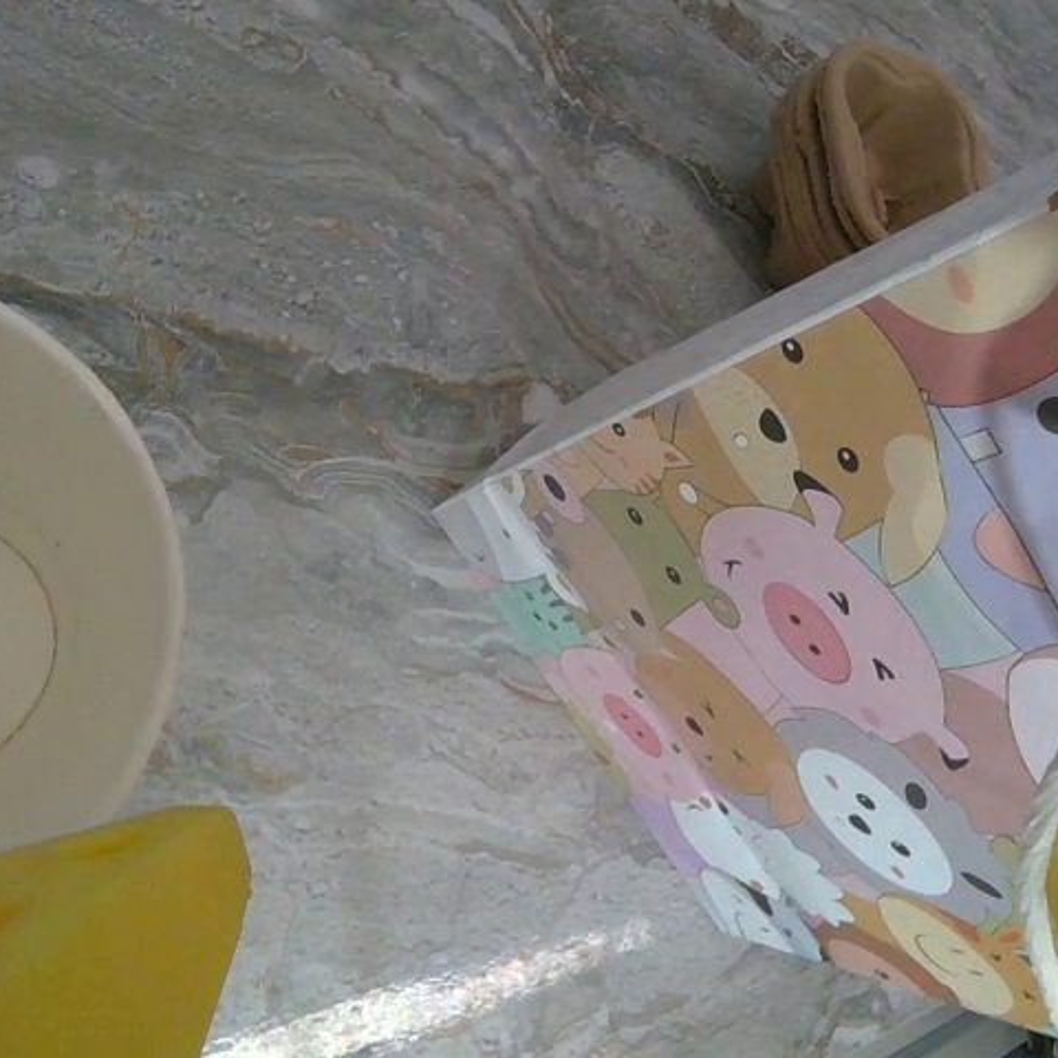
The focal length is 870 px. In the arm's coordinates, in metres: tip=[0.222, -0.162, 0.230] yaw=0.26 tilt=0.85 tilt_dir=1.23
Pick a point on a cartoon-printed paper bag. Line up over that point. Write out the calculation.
Cartoon-printed paper bag: pixel (832, 560)
Going straight down, the gripper lands at: (274, 770)
Error right in the image: about 0.069 m
Error up in the image: about 0.046 m
Image right, in the arm's axes = (cos(yaw), sin(yaw)) = (cos(0.26), sin(0.26)) = (0.966, 0.257)
Image up, in the arm's axes = (-sin(yaw), cos(yaw)) = (-0.257, 0.966)
Move = error right * image right + error up * image up = 0.069 * (0.966, 0.257) + 0.046 * (-0.257, 0.966) = (0.055, 0.062) m
Target = tip + move = (0.222, -0.162) + (0.055, 0.062) = (0.277, -0.100) m
Distance to move = sqrt(0.055^2 + 0.062^2) = 0.083 m
Lined up already (within 0.02 m)? 0.083 >= 0.02, so no
